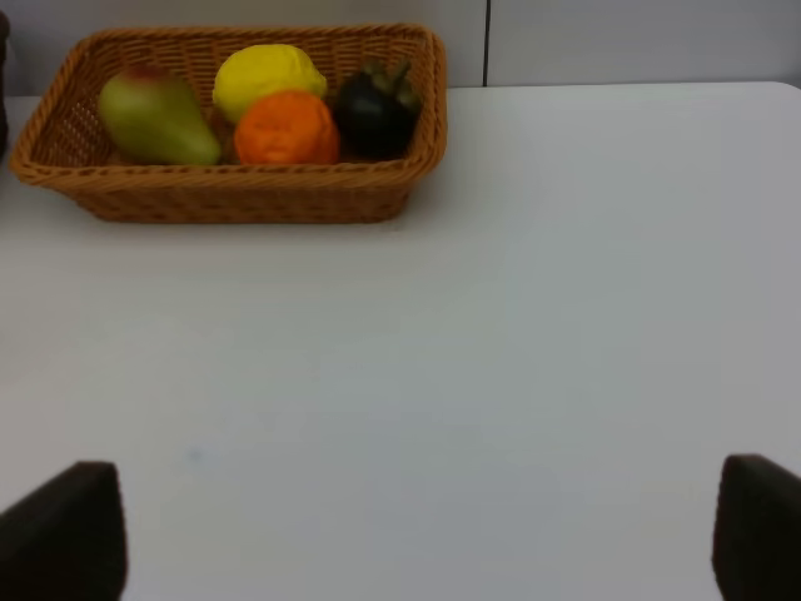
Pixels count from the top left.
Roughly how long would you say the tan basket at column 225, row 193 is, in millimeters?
~294 mm
